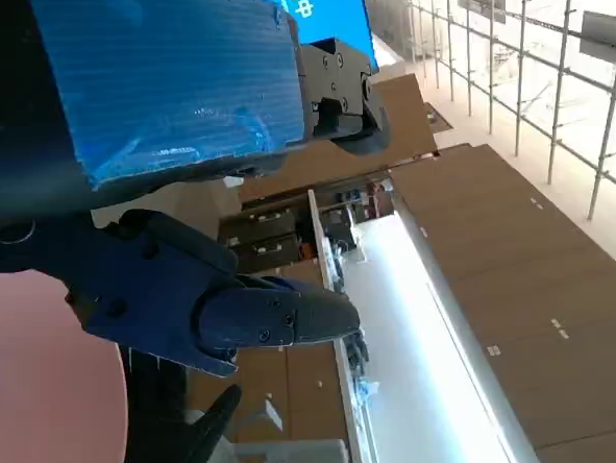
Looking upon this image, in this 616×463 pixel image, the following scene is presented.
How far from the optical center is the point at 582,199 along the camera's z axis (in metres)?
3.10

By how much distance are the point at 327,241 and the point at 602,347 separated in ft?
6.51

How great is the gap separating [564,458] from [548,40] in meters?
3.48

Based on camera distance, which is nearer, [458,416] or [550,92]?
[458,416]

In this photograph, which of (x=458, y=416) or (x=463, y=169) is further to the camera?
(x=463, y=169)

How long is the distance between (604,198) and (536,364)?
1.90 m

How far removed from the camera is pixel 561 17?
338.4cm

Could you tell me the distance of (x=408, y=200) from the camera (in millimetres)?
3146

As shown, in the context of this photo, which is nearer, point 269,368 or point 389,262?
point 269,368

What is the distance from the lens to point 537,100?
3.75 meters

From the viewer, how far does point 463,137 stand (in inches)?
169.50

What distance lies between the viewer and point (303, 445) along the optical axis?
61.71 inches

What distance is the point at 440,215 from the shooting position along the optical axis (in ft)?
9.54

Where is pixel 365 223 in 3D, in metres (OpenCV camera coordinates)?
(0.527, -0.072, 3.743)

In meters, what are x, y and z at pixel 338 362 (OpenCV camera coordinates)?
(0.158, 0.677, 2.118)

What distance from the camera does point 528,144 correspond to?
3.83 meters

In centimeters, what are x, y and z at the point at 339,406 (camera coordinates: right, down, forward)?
(14.9, 82.3, 192.5)

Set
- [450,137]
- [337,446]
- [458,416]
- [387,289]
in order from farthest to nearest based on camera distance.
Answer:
[450,137]
[387,289]
[458,416]
[337,446]

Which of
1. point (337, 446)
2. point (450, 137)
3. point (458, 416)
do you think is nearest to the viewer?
point (337, 446)

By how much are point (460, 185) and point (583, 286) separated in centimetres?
123.9

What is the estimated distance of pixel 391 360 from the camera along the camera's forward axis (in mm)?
2498

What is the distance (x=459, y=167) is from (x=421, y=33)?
295.7 cm

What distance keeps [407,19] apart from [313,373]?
16.606 feet
